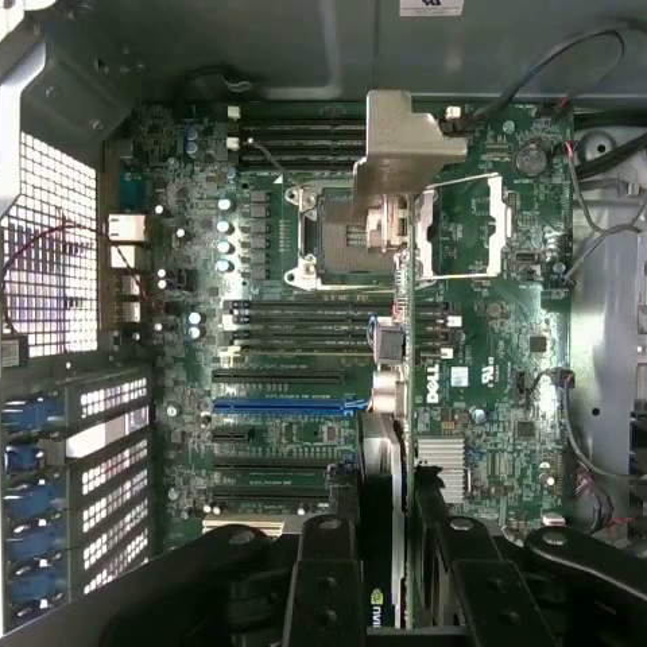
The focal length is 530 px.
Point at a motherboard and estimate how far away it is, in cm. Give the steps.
Position in the image: (283, 320)
Edge pixels: (154, 326), (568, 316)
Size in the image = sqrt((568 - 154)^2 + (326 - 316)^2) = 414 px
Real size ≈ 28.0 cm
Distance = focal length * real size / size in the image = 530 * 28.0 / 414 = 35.8 cm
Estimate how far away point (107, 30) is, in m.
0.27
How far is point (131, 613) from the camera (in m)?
0.08
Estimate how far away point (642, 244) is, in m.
0.28
